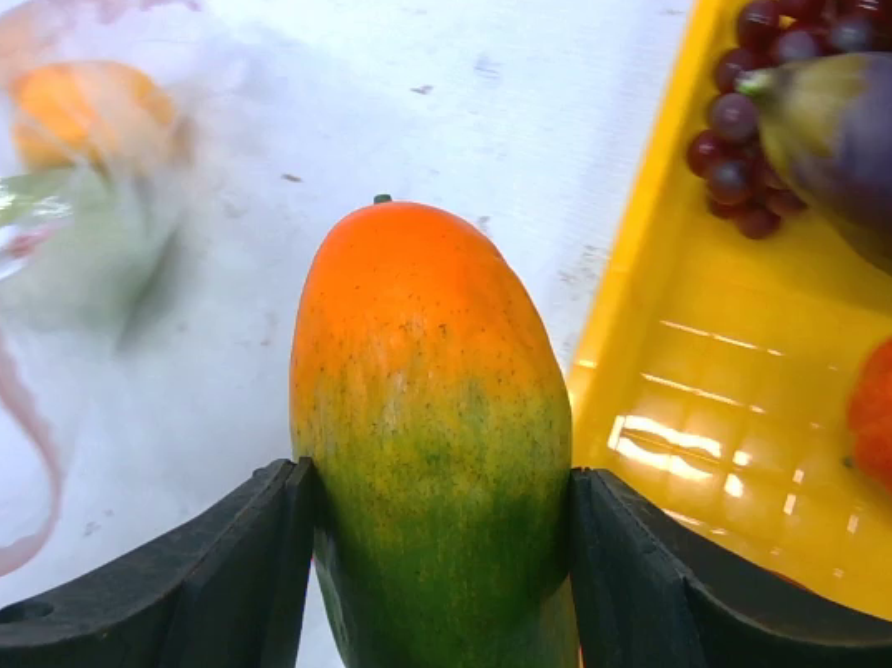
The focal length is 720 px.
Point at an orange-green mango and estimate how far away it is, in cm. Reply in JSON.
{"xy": [429, 373], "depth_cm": 12.5}
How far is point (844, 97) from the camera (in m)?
0.230
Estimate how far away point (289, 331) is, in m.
0.407
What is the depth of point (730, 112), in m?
0.290
